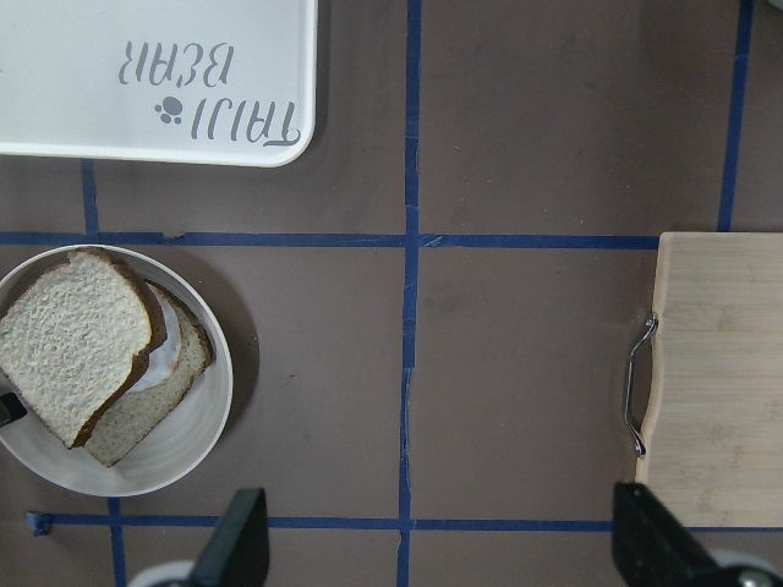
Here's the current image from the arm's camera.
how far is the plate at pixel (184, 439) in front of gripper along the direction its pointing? 28.9 cm.
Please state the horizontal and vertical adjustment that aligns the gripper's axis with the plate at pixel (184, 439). Left by 18.2 cm, then down by 8.6 cm.
